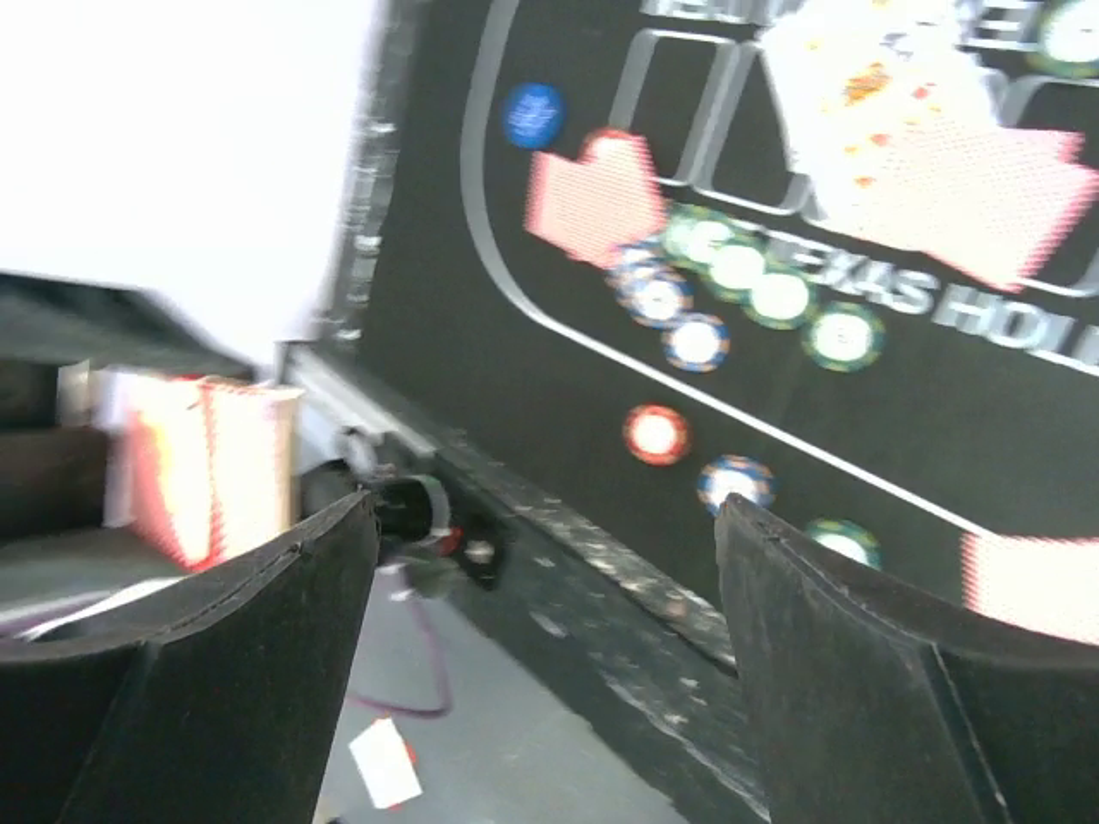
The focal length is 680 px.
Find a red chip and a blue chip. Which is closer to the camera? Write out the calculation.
Red chip: at (658, 433), depth ≈ 46.6 cm
Blue chip: at (536, 107), depth ≈ 52.9 cm
Depths: 46.6 < 52.9
Closer to the camera: red chip
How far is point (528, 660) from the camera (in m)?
0.582
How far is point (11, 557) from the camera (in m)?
0.220
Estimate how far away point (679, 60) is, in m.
0.451
